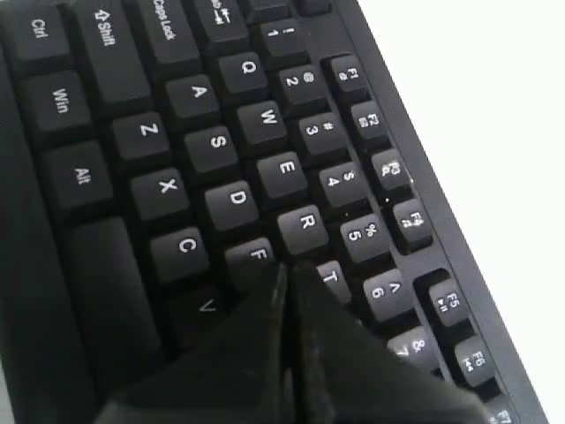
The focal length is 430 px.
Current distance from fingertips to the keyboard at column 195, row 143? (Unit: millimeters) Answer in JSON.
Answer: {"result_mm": 60}
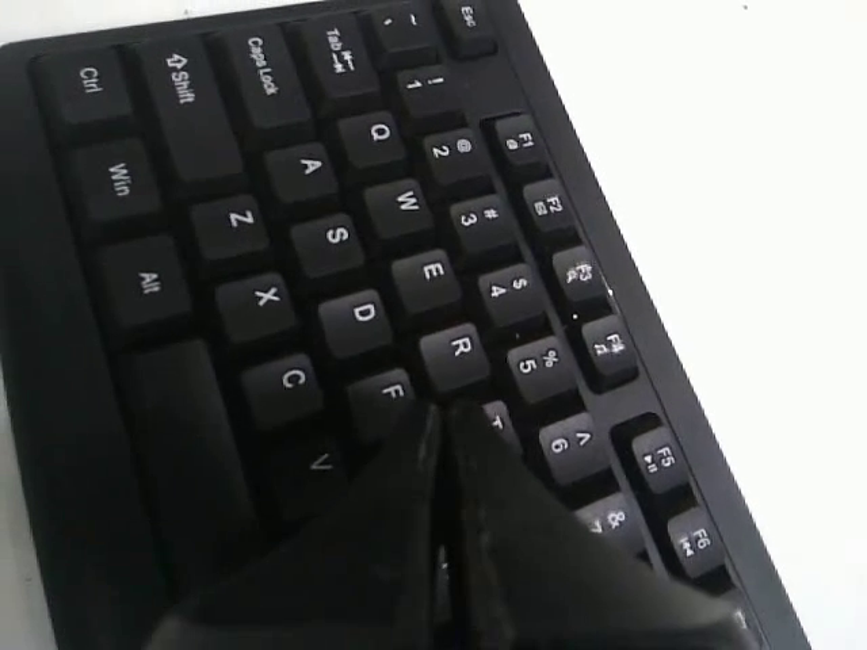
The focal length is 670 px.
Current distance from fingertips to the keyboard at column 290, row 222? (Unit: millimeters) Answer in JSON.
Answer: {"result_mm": 69}
